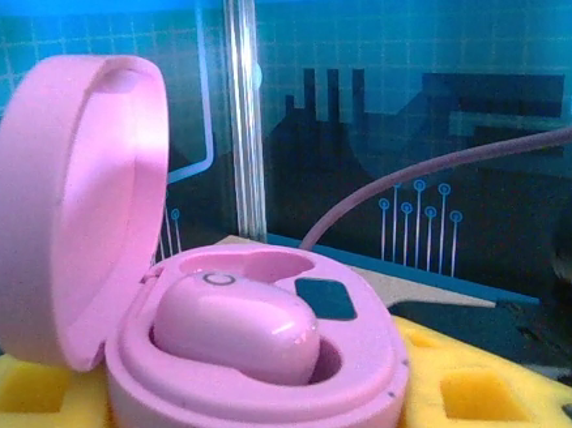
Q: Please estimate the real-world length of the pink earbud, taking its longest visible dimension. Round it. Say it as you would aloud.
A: Two centimetres.
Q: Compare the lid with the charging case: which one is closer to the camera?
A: The lid.
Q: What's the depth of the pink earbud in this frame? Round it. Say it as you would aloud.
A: Six centimetres.
